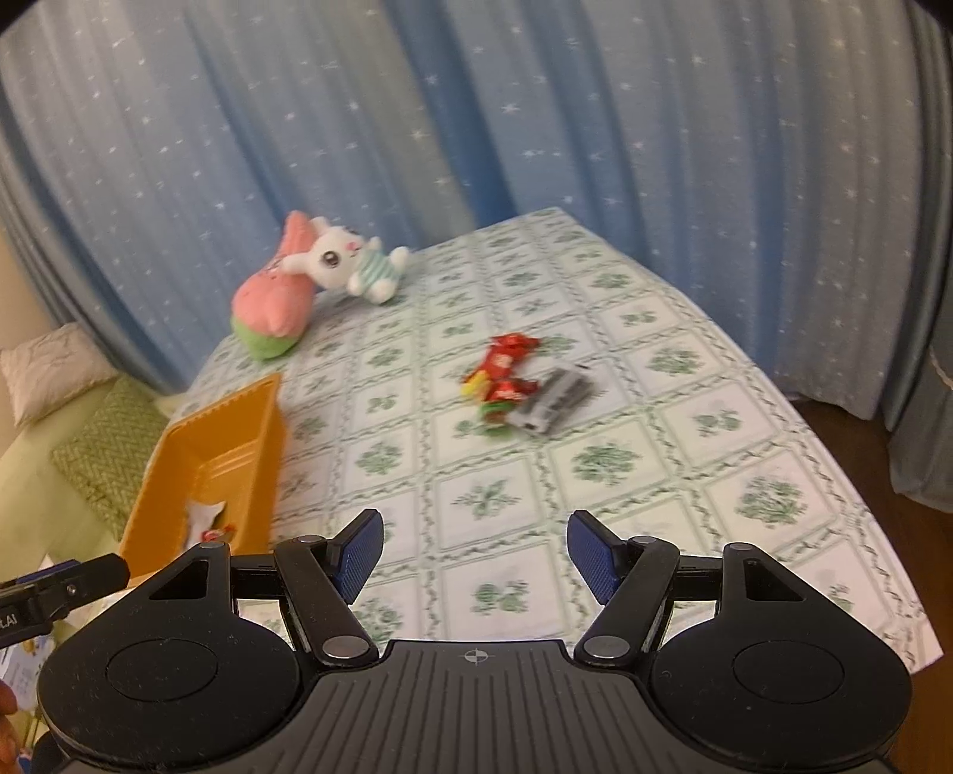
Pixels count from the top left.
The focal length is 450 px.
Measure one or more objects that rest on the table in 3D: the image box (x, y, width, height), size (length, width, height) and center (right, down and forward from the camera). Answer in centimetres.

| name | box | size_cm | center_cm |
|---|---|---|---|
| gray plastic object | [506, 366, 87, 70] | [8.5, 4.1, 2.0] | [7.0, 1.2, 39.6] |

